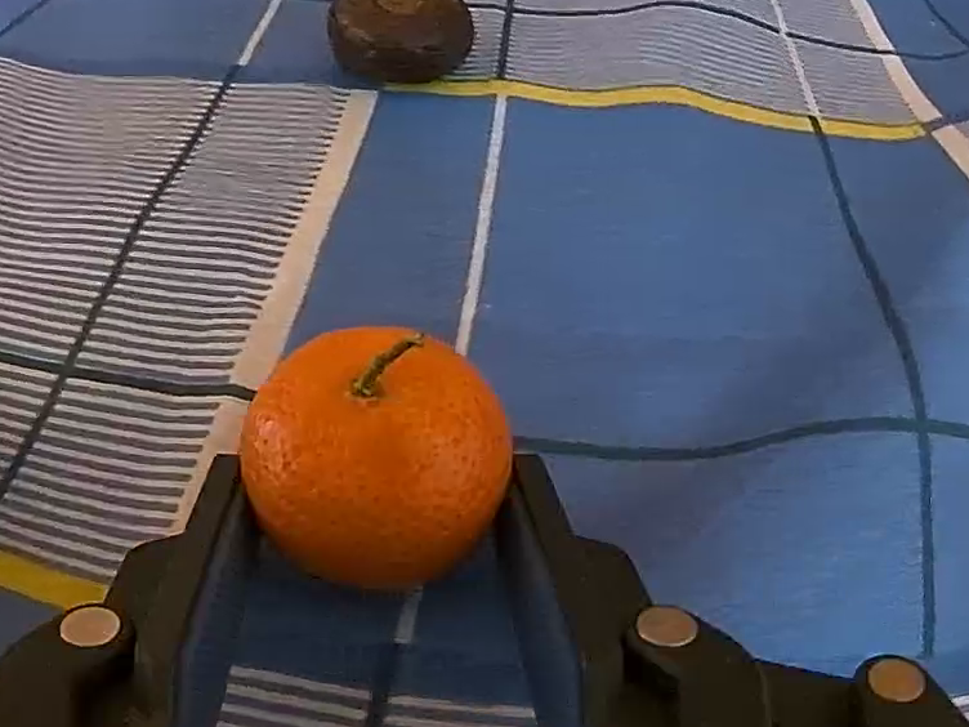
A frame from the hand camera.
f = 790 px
Considering only width, is the mandarin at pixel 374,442 too wide to pass between fingers opened to 5 centimetres?
A. Yes B. No
B. No
Looking from the mandarin in the image, is the dark wrinkled fruit at pixel 394,29 up or down?
A. up B. down
A. up
Would getting the dark wrinkled fruit at pixel 394,29 to the mandarin involve moving it closer to the camera or farther from the camera?
A. farther B. closer
B. closer
